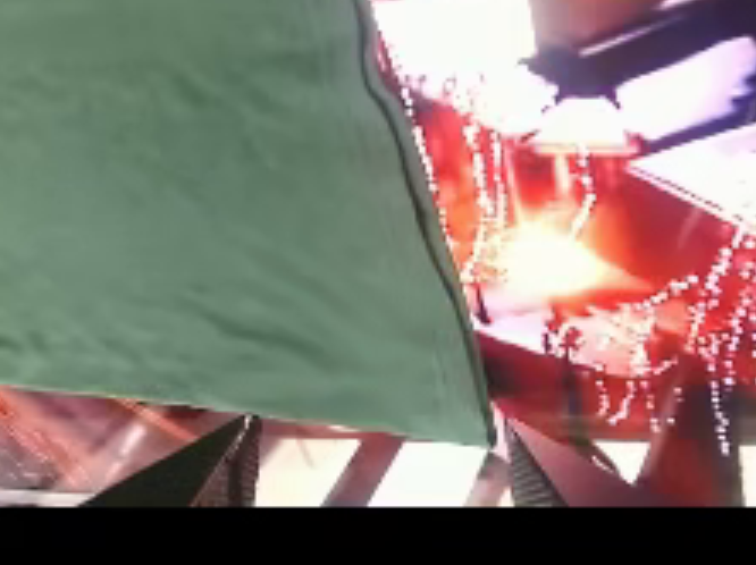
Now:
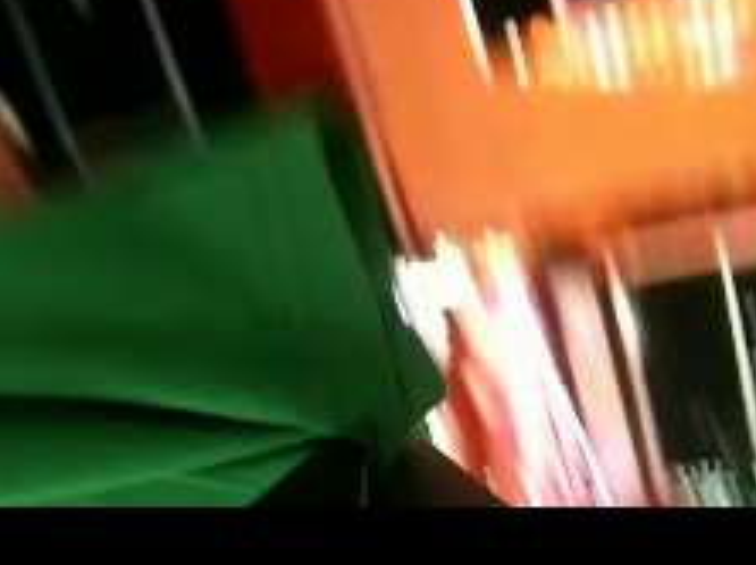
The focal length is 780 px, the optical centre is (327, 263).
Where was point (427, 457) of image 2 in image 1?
on the gripper
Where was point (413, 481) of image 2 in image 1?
on the gripper
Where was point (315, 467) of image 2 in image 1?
on the gripper
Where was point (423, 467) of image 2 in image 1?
on the gripper
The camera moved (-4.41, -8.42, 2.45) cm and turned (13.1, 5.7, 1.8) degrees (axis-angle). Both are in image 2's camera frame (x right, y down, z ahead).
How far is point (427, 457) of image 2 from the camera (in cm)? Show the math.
Same point in image 1: it moves with the camera, so can't triangulate
Depth by eye: about 16.1 cm
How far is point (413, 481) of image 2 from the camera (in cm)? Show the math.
Same point in image 1: it moves with the camera, so can't triangulate
Depth by eye: about 15.0 cm
